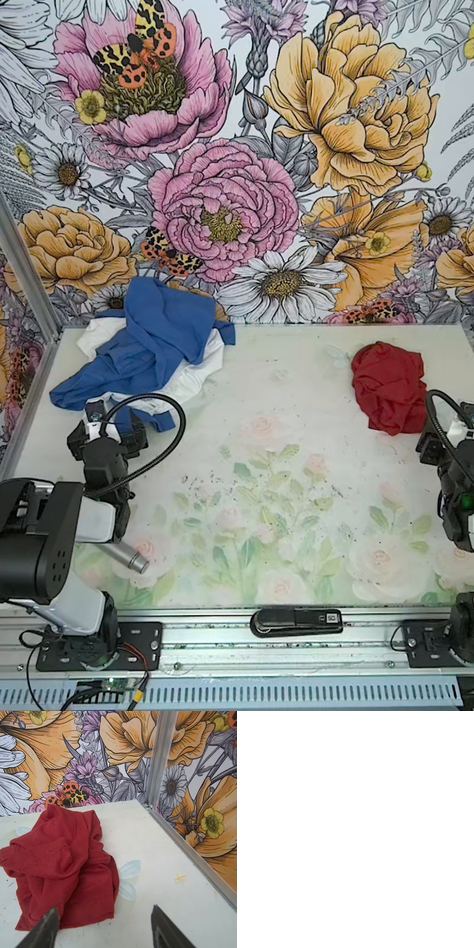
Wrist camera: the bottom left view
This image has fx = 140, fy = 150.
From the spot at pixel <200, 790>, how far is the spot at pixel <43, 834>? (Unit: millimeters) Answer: 360 mm.
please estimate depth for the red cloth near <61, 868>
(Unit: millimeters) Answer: 174 mm.
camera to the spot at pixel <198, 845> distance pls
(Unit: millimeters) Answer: 377 mm.
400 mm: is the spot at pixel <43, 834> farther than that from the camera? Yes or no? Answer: No.
